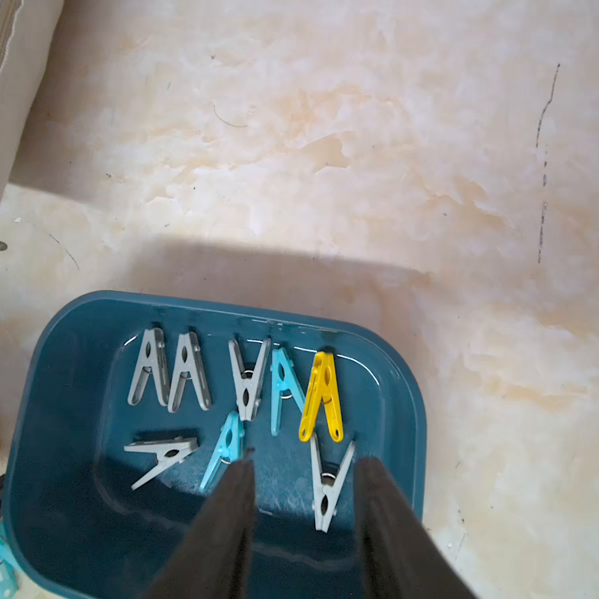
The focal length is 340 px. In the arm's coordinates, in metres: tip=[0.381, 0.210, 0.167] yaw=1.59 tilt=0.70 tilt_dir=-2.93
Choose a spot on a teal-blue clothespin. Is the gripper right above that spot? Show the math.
Teal-blue clothespin: at (284, 377)
Going straight down, the gripper lands at: (332, 422)
Gap right in the picture ≈ -0.033 m
Gap up in the picture ≈ 0.029 m
Picture right, in the arm's axes = (cos(yaw), sin(yaw)) = (cos(1.59), sin(1.59)) = (-0.019, 1.000)
Picture up, in the arm's axes = (-sin(yaw), cos(yaw)) = (-1.000, -0.019)
Move = gap right × picture right + gap up × picture up = -0.033 × (-0.019, 1.000) + 0.029 × (-1.000, -0.019) = (-0.028, -0.034) m
Goal = tip + move = (0.381, 0.210) + (-0.028, -0.034) = (0.353, 0.176) m
Length of the move = √((-0.028)² + (-0.034)²) = 0.044 m
Lined up (within 0.02 m)? 0.044 ≥ 0.02, so no
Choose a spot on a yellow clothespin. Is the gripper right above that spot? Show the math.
Yellow clothespin: at (321, 392)
Going straight down, the gripper lands at: (332, 422)
Gap right in the picture ≈ -0.007 m
Gap up in the picture ≈ 0.020 m
Picture right, in the arm's axes = (cos(yaw), sin(yaw)) = (cos(1.59), sin(1.59)) = (-0.019, 1.000)
Picture up, in the arm's axes = (-sin(yaw), cos(yaw)) = (-1.000, -0.019)
Move = gap right × picture right + gap up × picture up = -0.007 × (-0.019, 1.000) + 0.020 × (-1.000, -0.019) = (-0.020, -0.007) m
Goal = tip + move = (0.381, 0.210) + (-0.020, -0.007) = (0.361, 0.203) m
Length of the move = √((-0.020)² + (-0.007)²) = 0.021 m
Lined up (within 0.02 m)? 0.021 ≥ 0.02, so no
